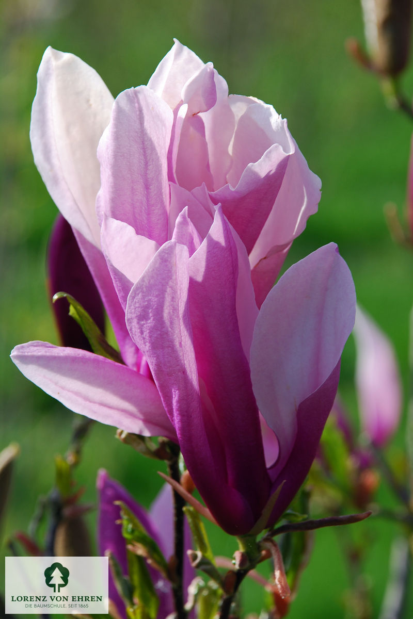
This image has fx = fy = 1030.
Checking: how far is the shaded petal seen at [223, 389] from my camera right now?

Roughly 25.7 centimetres.

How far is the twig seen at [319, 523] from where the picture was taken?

About 26.2 centimetres.

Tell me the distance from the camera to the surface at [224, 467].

26.7 centimetres from the camera.

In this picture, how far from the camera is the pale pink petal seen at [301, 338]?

Its depth is about 25.8 centimetres.

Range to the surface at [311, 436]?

About 26.3 centimetres.

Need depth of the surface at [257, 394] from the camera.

25.8 centimetres.

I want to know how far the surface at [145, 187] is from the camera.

I'd estimate 26.0 centimetres.

